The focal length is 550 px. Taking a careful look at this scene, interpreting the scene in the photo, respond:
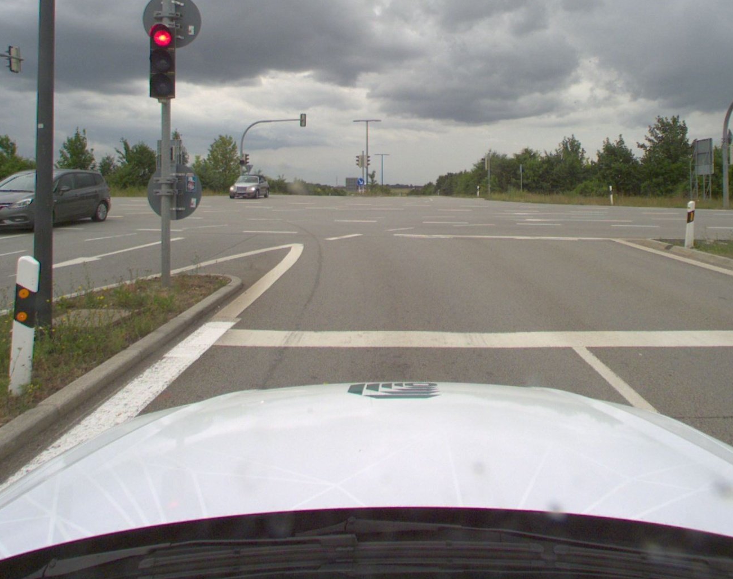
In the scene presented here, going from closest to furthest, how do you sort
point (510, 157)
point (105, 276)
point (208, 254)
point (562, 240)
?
point (105, 276) → point (208, 254) → point (562, 240) → point (510, 157)

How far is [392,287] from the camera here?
7.78m

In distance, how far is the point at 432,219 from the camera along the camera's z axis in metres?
18.6

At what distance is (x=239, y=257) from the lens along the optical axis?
1034cm

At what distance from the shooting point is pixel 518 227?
1608 centimetres

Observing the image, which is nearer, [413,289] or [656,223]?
[413,289]

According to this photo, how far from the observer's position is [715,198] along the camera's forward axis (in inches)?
1192

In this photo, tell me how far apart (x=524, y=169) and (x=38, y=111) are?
46242mm

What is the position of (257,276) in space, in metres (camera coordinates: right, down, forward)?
(-1.65, -0.23, 8.50)

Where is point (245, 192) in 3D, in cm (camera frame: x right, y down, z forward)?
(-745, -600, 3372)

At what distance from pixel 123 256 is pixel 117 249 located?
0.98 meters

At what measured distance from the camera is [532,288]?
24.8 ft

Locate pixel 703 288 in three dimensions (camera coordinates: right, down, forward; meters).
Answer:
(4.55, -0.03, 7.36)

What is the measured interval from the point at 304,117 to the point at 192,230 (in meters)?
30.8

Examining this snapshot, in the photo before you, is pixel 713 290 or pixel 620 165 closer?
pixel 713 290

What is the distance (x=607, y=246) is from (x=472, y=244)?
2894 mm

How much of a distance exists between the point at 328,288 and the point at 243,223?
9998mm

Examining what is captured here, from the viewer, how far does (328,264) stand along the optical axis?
9.50 meters

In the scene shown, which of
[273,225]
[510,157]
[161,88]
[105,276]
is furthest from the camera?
[510,157]

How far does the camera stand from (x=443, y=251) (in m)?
11.2

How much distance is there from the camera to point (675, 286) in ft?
24.6

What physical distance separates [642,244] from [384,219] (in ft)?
28.5

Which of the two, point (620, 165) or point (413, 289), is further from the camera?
point (620, 165)
